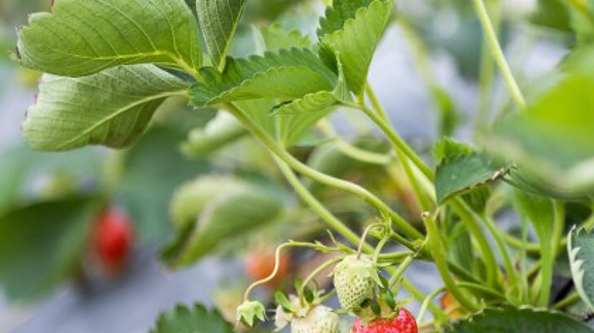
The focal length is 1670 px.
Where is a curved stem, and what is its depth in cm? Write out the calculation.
Position in the image: (352, 191)
Edge pixels: (277, 151), (421, 233)
Apparent size = √((421 - 277)² + (233 - 151)²) = 166 px
Actual size ≈ 7.6 cm
Distance = focal length · actual size / apparent size = 1670 · 7.6 / 166 = 76.5 cm
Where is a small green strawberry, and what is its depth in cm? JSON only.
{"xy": [309, 325], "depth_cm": 73.3}
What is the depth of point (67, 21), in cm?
69.4
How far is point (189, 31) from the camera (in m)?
0.718
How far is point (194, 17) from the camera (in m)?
0.716
